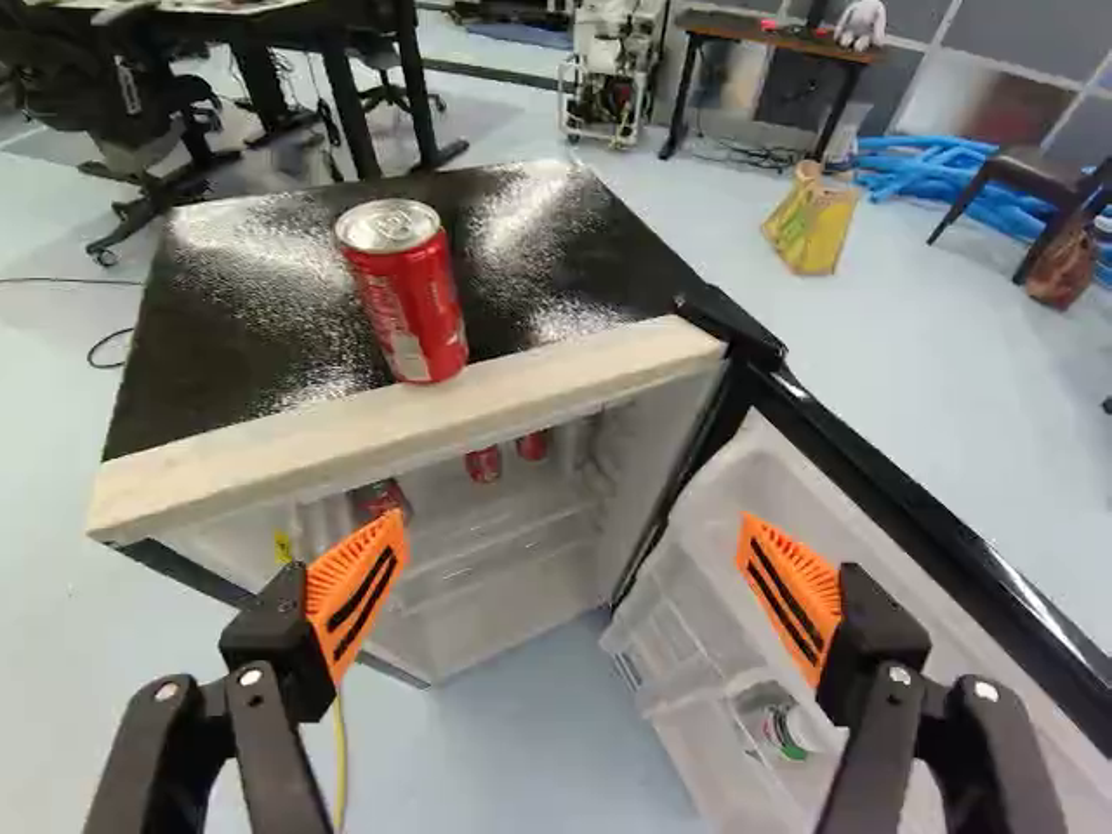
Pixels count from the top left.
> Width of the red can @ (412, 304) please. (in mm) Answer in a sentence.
From the image, the width of the red can @ (412, 304) is estimated at 56 mm.
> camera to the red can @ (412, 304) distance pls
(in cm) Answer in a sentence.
Relative to the camera, the red can @ (412, 304) sits at a depth of 24.6 cm.
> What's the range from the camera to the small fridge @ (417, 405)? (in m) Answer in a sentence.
Looking through the camera, the small fridge @ (417, 405) is about 0.283 m away.
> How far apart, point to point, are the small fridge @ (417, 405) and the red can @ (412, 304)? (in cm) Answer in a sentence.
The segment joining the small fridge @ (417, 405) and the red can @ (412, 304) has a length of 6.9 cm.
